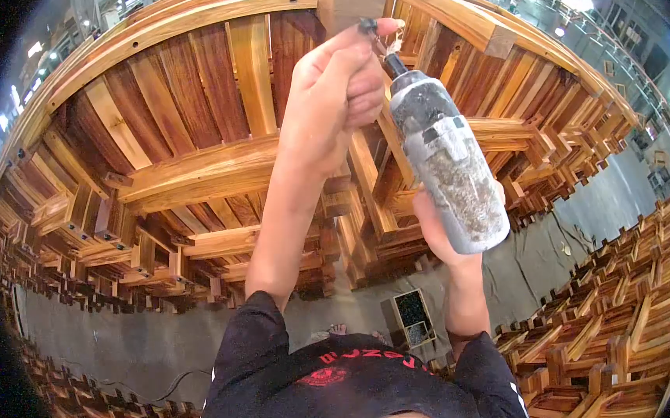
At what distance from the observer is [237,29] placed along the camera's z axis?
220 millimetres

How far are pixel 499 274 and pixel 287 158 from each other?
6.340 feet

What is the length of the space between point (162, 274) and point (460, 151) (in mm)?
1127

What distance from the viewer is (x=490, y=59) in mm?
322

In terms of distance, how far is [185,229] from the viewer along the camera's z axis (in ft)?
1.901

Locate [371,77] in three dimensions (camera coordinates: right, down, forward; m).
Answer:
(0.025, -0.098, 0.158)

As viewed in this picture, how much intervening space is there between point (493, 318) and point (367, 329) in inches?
38.06

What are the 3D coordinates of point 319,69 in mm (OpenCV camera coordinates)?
(-13, -106, 160)

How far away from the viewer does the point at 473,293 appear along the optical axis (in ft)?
0.797

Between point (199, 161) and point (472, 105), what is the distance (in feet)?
1.892

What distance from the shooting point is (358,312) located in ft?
4.629

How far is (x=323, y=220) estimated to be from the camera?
612 millimetres

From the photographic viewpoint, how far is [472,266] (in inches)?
8.28

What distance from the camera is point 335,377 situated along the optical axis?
0.218 meters

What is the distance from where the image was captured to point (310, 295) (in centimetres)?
146.7

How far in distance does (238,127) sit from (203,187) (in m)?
0.128

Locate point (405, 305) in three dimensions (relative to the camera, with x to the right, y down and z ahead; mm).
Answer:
(433, 610, 1378)
